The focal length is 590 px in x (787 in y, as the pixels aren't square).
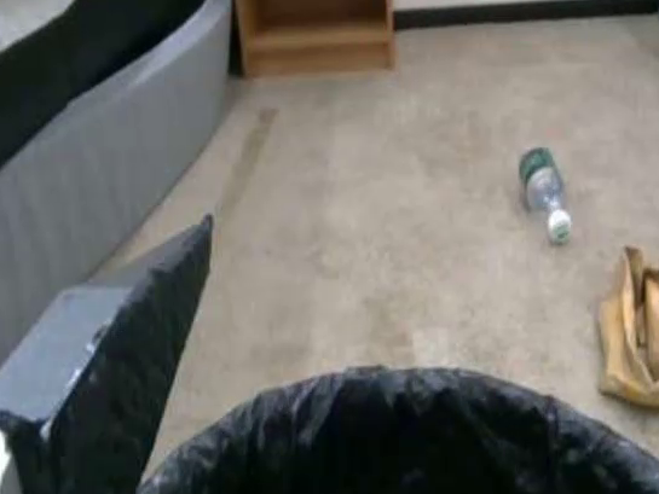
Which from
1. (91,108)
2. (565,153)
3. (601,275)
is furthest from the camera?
(565,153)

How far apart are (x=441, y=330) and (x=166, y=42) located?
26.84 inches

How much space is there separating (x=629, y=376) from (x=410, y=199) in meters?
0.466

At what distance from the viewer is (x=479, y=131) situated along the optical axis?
1.180 m

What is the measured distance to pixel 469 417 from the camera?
24.4 cm

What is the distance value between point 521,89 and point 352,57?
44.6 centimetres

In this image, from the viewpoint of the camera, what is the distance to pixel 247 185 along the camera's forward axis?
43.52 inches

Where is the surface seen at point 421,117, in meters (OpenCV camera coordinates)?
(0.204, -0.211, 1.264)

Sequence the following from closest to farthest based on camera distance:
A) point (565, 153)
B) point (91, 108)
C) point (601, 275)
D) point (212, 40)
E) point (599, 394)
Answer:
point (599, 394), point (601, 275), point (91, 108), point (565, 153), point (212, 40)

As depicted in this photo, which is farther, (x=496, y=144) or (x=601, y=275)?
(x=496, y=144)

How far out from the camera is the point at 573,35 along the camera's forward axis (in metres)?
1.606

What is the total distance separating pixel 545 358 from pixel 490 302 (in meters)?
0.109

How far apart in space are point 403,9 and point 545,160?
98.4 cm

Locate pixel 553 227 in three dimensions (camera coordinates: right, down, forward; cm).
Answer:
(33.0, -2.1, 83.0)

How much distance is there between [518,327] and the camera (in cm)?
72.0

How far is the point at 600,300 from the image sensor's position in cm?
73.8

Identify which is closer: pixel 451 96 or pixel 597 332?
pixel 597 332

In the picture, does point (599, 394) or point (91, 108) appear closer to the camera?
point (599, 394)

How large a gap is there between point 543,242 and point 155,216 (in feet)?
2.124

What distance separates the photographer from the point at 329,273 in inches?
33.91

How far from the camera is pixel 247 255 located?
921 millimetres

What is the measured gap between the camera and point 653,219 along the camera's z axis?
86.3 centimetres

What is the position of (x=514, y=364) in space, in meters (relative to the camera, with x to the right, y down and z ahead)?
(0.220, 0.104, 0.674)
